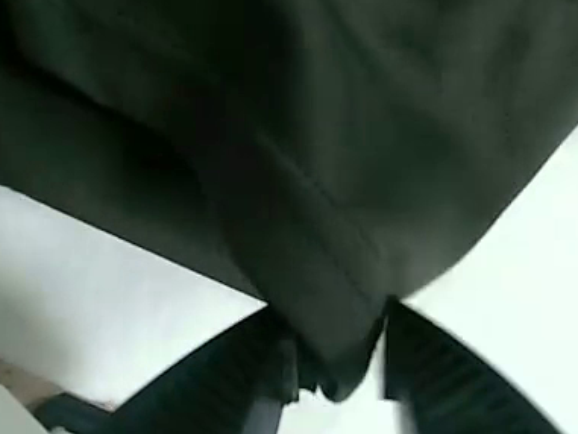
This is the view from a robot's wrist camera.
The real-world distance between the spot at pixel (x=217, y=5) and the spot at pixel (x=502, y=35) is approximately 6.1 centimetres.
Measured in 3D, the distance from the spot at pixel (x=34, y=69) to the spot at pixel (x=47, y=184) is 2.3 centimetres.
From the viewpoint of this photo, the spot at pixel (x=505, y=84) is 14.9 centimetres away.
Comparing the spot at pixel (x=164, y=320) and the spot at pixel (x=34, y=69), the smaller distance from the camera belongs to the spot at pixel (x=34, y=69).
From where the picture was taken, the spot at pixel (x=502, y=35) is about 14.7 centimetres away.
The spot at pixel (x=47, y=184) sits 14.4 centimetres from the camera.
Straight-line distance, the spot at pixel (x=164, y=320) to the spot at pixel (x=414, y=158): 6.9 centimetres.
The spot at pixel (x=414, y=158) is at a depth of 15.2 centimetres.
